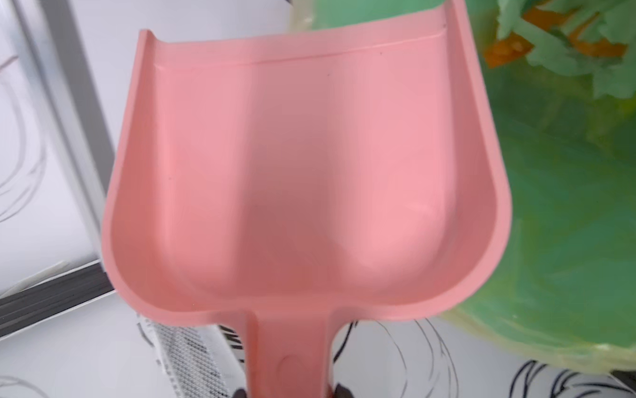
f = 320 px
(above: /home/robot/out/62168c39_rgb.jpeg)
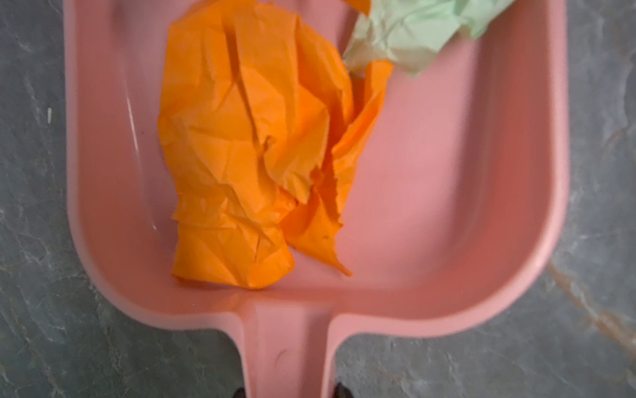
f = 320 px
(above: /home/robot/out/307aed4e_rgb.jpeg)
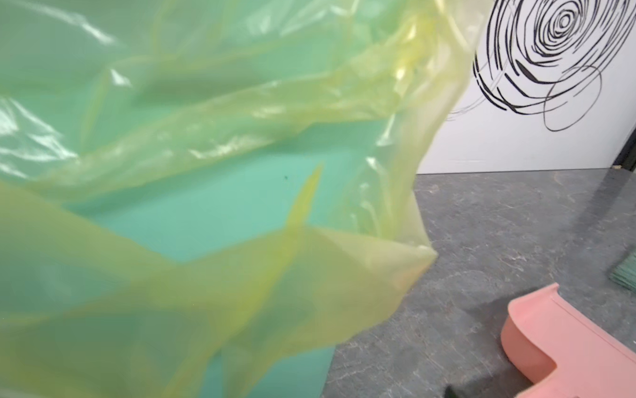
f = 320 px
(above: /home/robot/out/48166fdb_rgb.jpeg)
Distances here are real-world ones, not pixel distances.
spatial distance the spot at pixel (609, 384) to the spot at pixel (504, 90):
48.9 cm
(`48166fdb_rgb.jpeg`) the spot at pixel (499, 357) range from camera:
28.0 cm
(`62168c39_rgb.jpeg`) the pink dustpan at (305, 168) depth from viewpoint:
14.0 cm
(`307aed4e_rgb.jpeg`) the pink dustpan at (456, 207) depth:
10.9 cm
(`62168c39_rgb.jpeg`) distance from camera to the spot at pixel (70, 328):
35.3 cm
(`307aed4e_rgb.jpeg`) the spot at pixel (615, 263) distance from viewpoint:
11.7 cm
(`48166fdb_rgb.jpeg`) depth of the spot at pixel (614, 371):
28.2 cm
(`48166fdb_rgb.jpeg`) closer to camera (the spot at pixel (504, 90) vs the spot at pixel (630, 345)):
the spot at pixel (630, 345)
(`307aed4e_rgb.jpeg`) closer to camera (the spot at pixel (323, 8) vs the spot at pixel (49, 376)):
the spot at pixel (323, 8)
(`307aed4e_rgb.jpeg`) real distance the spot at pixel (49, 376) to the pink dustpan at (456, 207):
18.5 cm
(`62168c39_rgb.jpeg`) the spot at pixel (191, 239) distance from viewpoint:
13.4 cm
